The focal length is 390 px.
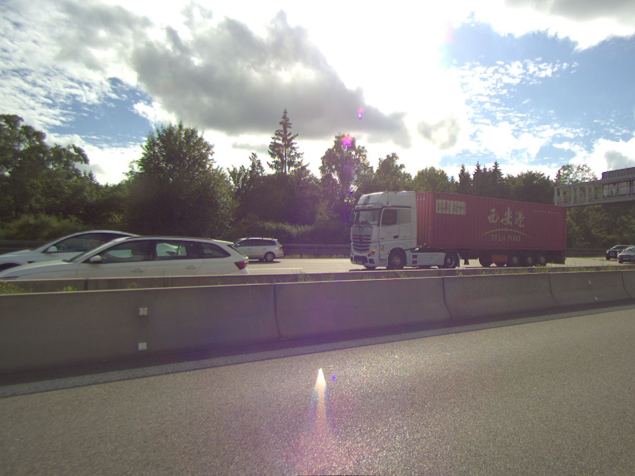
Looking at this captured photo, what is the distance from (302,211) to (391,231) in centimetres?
3092

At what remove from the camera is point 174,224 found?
33.5 meters

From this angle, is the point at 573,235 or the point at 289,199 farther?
the point at 573,235

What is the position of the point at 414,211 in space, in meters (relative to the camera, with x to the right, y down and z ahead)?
(4.95, -1.30, 19.67)

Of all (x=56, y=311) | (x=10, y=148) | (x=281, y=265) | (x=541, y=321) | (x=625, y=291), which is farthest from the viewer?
(x=10, y=148)

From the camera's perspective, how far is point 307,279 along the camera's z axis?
6542 mm

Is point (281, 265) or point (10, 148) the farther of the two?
point (10, 148)

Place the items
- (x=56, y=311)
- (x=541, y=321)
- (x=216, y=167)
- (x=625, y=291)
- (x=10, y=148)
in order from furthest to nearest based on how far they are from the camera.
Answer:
(x=10, y=148), (x=216, y=167), (x=625, y=291), (x=541, y=321), (x=56, y=311)

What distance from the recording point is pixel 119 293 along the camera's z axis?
16.6 feet

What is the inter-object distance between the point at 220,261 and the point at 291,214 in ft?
130

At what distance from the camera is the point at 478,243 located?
71.9 ft

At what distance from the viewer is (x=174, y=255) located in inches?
320

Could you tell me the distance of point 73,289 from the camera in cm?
486

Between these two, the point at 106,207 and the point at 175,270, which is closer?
the point at 175,270

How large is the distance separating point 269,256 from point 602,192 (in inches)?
1962

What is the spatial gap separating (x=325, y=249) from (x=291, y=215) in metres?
16.3

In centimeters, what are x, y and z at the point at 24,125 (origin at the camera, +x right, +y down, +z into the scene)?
(-2822, -1049, 3986)

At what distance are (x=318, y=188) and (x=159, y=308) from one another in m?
54.0

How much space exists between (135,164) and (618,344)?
35.1 meters

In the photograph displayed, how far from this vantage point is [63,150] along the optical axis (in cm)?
4220

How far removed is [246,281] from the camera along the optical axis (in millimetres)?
6287

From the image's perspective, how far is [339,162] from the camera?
180 feet

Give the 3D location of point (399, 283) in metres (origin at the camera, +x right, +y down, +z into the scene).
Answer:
(1.50, 0.80, 7.09)
